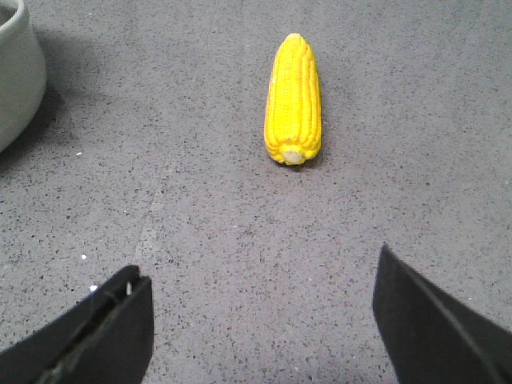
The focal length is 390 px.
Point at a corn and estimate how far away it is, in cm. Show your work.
Pixel: (292, 130)
Edges: (267, 99), (320, 99)
Apparent size = 320 - 267 = 53 px
Physical size ≈ 4.9 cm
Depth = focal length * physical size / apparent size = 390 * 4.9 / 53 = 36.1 cm
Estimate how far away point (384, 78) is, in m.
0.451
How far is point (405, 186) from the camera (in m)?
0.354
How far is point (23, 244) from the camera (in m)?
0.305
